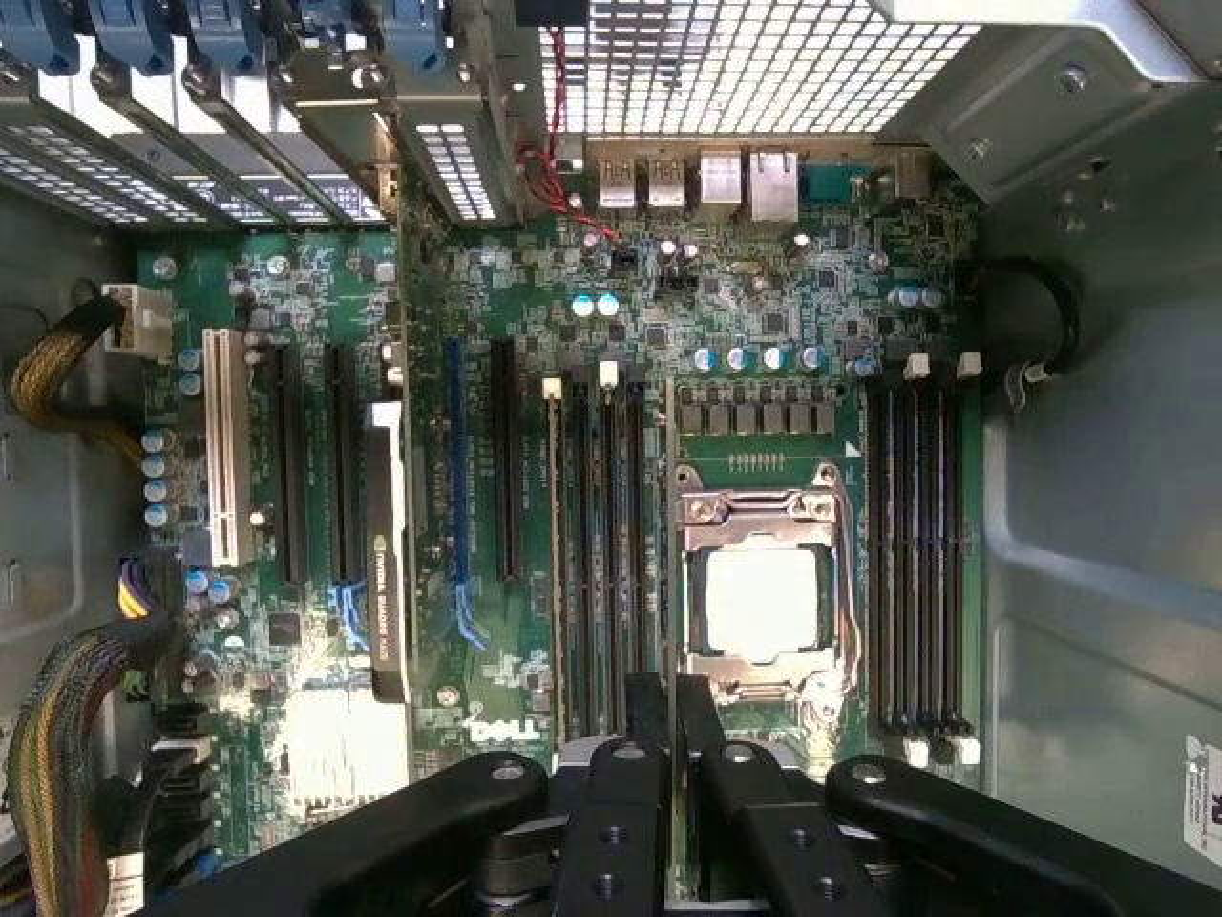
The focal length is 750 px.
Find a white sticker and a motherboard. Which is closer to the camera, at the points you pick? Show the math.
White sticker: at (125, 868), depth ≈ 23.7 cm
Motherboard: at (478, 476), depth ≈ 28.8 cm
Depths: 23.7 < 28.8
Answer: white sticker
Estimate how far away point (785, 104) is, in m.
0.23
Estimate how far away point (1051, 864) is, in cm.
8.0
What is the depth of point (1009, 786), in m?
0.28
